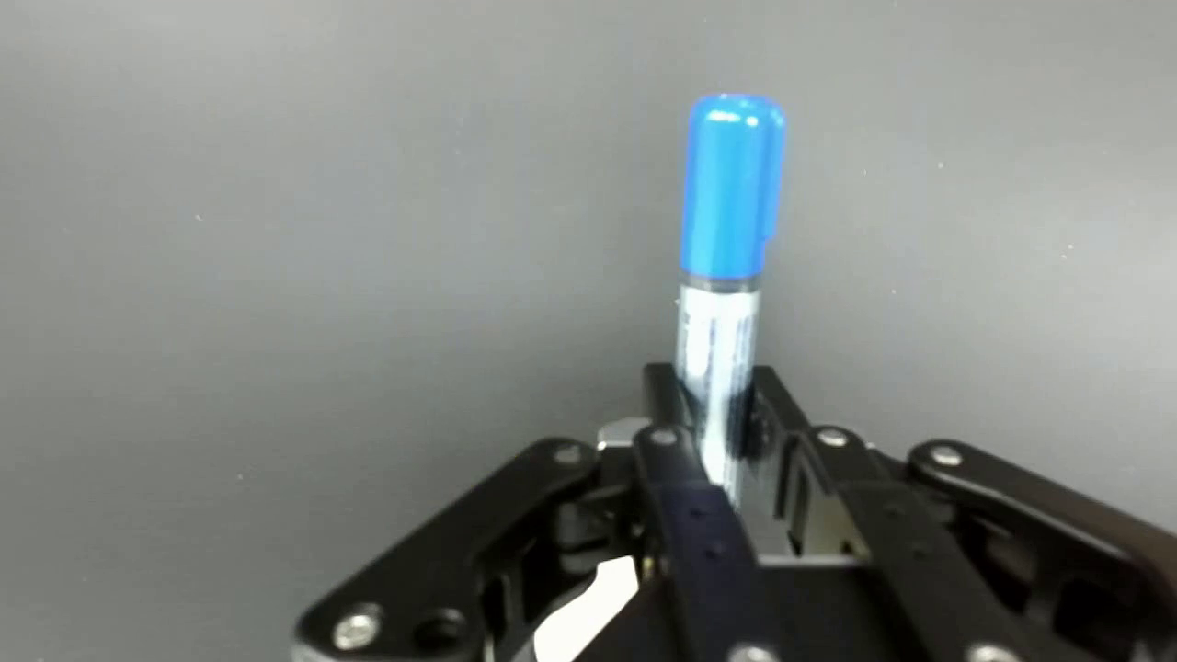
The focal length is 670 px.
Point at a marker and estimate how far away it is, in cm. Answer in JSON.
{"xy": [737, 122], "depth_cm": 13.4}
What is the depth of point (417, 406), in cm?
33.8
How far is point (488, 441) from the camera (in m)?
0.338
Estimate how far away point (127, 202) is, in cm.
33.3
